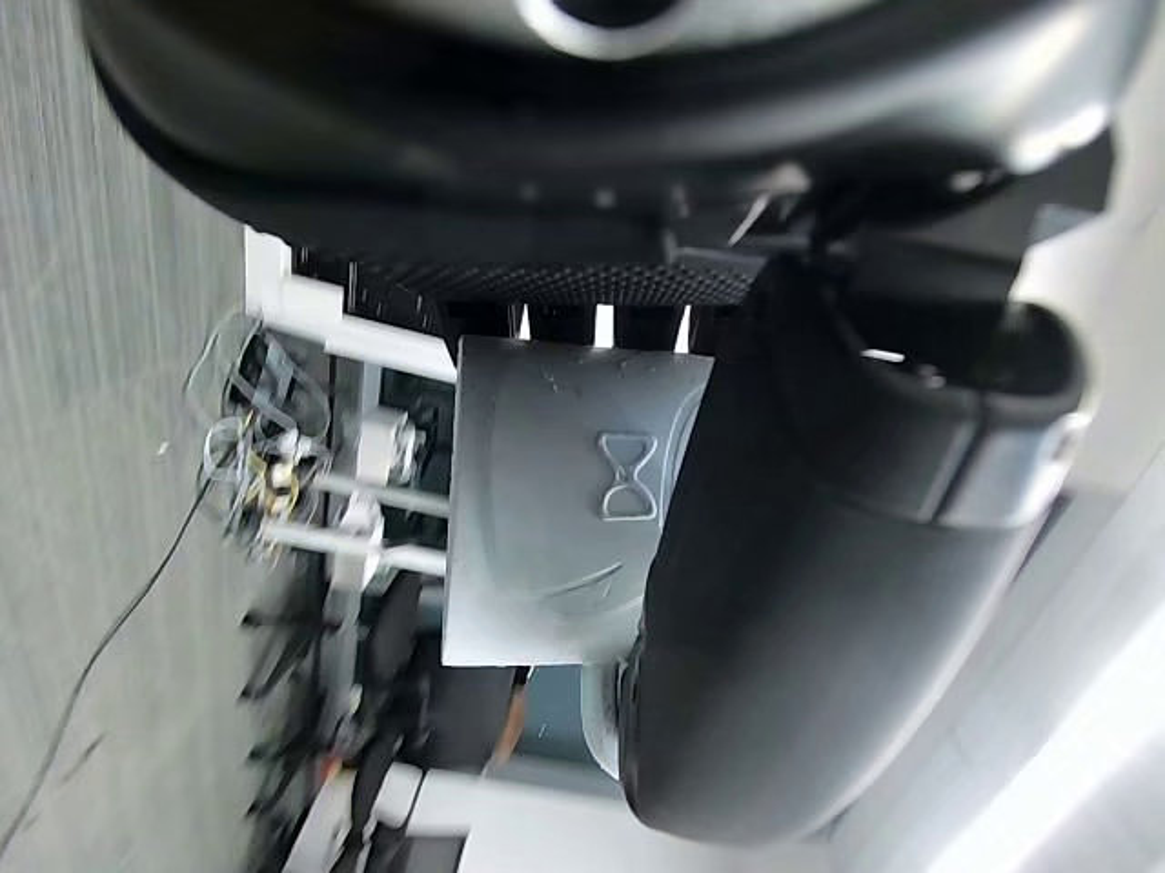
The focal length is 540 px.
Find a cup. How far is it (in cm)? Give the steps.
Pixel: (565, 490)
Endpoints: (565, 664), (585, 345)
Size in the image = sqrt((585 - 565)^2 + (664 - 345)^2) = 320 px
Physical size: about 6.1 cm
Distance = focal length * physical size / size in the image = 540 * 6.1 / 320 = 10.3 cm
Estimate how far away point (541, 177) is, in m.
0.044
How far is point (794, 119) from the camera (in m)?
0.040
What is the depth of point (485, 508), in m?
0.101
